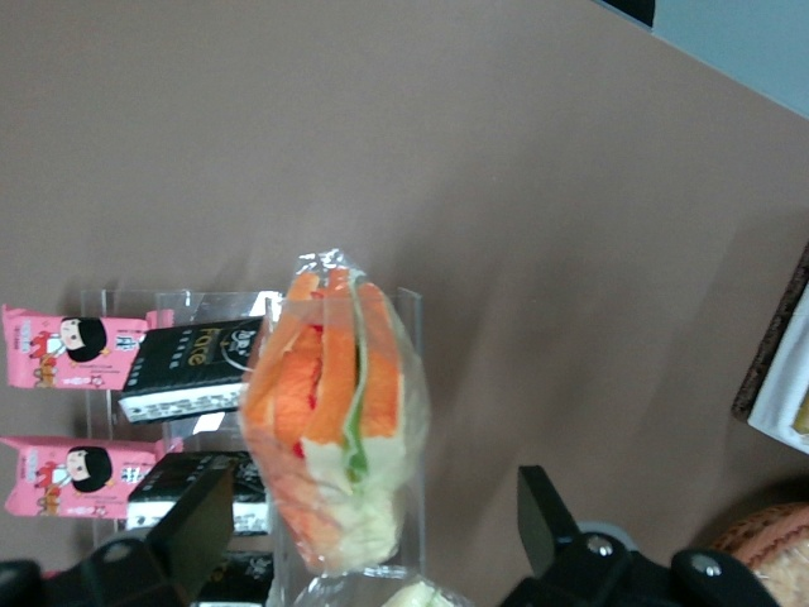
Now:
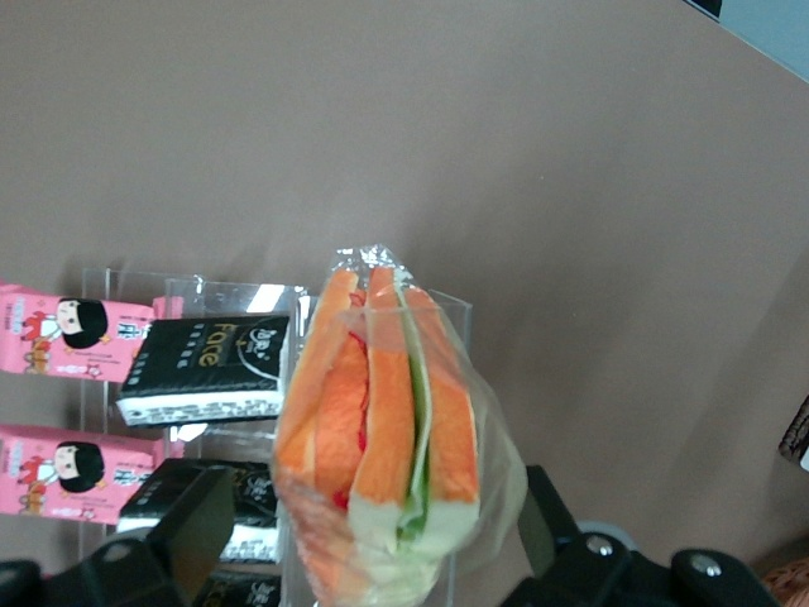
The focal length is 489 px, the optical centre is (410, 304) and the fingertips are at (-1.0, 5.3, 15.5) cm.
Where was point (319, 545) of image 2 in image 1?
[287, 492]
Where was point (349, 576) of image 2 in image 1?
[318, 520]
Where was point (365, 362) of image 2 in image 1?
[320, 345]
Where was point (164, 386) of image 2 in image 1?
[159, 384]
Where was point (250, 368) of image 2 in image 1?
[233, 364]
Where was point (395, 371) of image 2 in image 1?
[343, 349]
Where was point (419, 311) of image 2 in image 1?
[366, 302]
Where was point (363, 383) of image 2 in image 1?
[314, 360]
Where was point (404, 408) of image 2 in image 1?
[348, 376]
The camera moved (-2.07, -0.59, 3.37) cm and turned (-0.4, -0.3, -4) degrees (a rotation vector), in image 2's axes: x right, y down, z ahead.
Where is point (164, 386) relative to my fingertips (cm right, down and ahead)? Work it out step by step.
Match in image 1: (159, 384)
Lens distortion: small
Corrected for the turn = (159, 384) rotated by (0.4, 0.3, 4) degrees = (158, 363)
Parallax in y = 363 - 386 = -23 px
Pixels from centre = 363 - 304 = 59 px
Depth = (focal length × move down - pixels from centre × move ahead) / parallax = (489 × (-0.59) - 59 × 3.37) / (-23) = (-288.51 - 198.83) / (-23) = -487.34 / (-23) = 21.2 cm
Right of the camera = (x - centre x) × depth / focal length = (164 - 410) × 21.2 / 489 = -10.7 cm
Down from the camera = (y - centre y) × depth / focal length = (386 - 304) × 21.2 / 489 = 3.6 cm
From the fingertips = (right, down, depth) - fingertips = (-10.7, 3.6, 21.2) - (-1.0, 5.3, 15.5) = (-9.7, -1.7, 5.7) cm
Would the fingertips close on that exact spot? no
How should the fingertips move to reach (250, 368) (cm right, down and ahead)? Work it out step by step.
Match in image 1: (233, 364)
Lens distortion: small
Corrected for the turn = (233, 364) rotated by (0.4, 0.3, 4) degrees = (232, 348)
Parallax in y = 348 - 368 = -20 px
Pixels from centre = 348 - 304 = 44 px
Depth = (focal length × move down - pixels from centre × move ahead) / parallax = (489 × (-0.59) - 44 × 3.37) / (-20) = (-288.51 - 148.28) / (-20) = -436.79 / (-20) = 21.8 cm
Right of the camera = (x - centre x) × depth / focal length = (250 - 410) × 21.8 / 489 = -7.1 cm
Down from the camera = (y - centre y) × depth / focal length = (368 - 304) × 21.8 / 489 = 2.9 cm
From the fingertips = (right, down, depth) - fingertips = (-7.1, 2.9, 21.8) - (-1.0, 5.3, 15.5) = (-6.1, -2.4, 6.3) cm
Would the fingertips close on that exact spot? no
